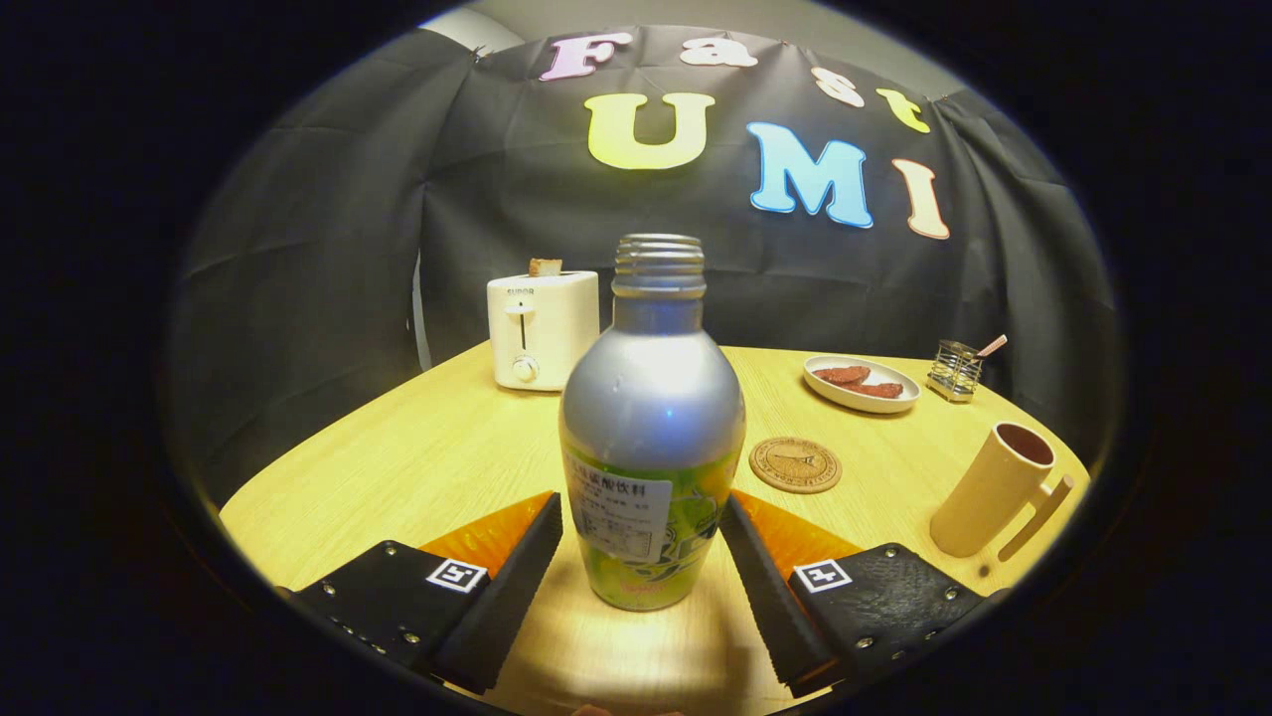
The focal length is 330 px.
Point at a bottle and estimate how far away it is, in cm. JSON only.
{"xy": [651, 428], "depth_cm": 8.5}
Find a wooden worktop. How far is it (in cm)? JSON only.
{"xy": [397, 467], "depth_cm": 22.5}
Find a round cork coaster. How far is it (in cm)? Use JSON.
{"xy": [795, 464], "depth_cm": 25.9}
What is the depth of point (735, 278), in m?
0.66
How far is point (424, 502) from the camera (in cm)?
19.2
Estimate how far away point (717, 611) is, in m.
0.13
